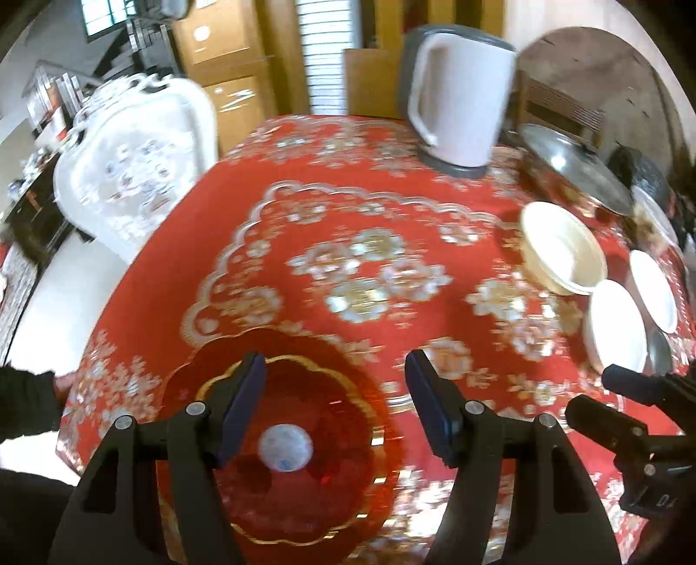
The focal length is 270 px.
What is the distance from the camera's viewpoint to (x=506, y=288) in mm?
267

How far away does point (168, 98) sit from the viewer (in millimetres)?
466

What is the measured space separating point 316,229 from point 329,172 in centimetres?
13.1

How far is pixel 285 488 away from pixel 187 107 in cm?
80.6

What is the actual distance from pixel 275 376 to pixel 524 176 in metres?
0.538

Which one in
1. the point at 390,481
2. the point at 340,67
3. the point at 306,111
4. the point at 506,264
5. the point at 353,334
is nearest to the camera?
the point at 390,481

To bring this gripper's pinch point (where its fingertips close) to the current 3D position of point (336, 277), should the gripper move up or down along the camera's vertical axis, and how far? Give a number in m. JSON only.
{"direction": "up", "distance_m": 0.042}

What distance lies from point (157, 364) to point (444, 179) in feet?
1.568

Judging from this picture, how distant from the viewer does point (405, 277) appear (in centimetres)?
28.6

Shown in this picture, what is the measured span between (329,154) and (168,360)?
1.339 feet

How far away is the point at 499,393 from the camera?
0.679 feet

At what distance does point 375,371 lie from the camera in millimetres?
233

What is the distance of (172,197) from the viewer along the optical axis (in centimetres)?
64.4

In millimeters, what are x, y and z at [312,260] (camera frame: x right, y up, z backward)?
(-25, 29, -307)

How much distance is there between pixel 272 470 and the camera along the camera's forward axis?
0.608 feet

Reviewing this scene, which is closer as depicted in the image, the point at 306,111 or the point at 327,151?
the point at 327,151

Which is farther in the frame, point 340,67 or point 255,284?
point 340,67

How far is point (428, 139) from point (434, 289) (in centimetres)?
24.5

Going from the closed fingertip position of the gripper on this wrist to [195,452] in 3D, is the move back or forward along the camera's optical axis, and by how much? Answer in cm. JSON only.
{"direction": "back", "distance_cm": 7.6}

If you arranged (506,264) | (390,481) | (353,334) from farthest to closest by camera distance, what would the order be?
(506,264), (353,334), (390,481)

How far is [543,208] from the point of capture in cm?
27.8

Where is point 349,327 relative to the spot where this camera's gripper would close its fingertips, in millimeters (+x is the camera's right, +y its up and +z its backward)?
(14, -6, -129)

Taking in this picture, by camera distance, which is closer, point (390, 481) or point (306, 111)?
point (390, 481)

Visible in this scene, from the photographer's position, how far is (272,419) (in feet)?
0.696

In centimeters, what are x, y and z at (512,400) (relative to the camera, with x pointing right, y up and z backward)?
(17.2, -11.2, -20.0)

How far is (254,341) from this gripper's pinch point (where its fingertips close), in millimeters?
106

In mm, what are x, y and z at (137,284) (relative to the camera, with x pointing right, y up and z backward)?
(-287, 0, -313)
